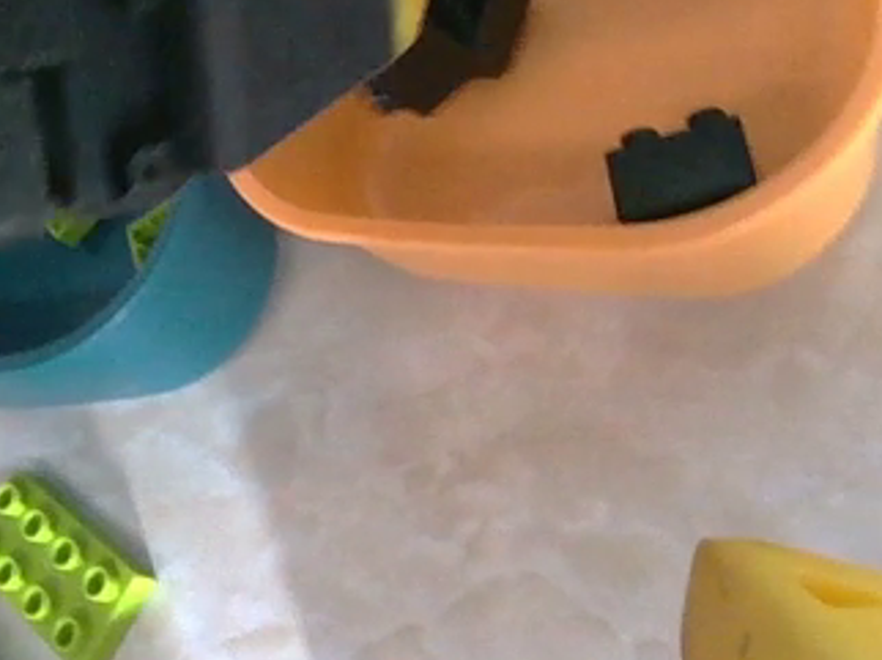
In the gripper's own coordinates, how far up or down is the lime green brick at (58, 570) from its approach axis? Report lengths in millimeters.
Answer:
down: 162 mm
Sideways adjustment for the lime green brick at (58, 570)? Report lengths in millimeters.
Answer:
left: 75 mm
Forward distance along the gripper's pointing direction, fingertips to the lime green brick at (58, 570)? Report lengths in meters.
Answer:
about 0.163 m
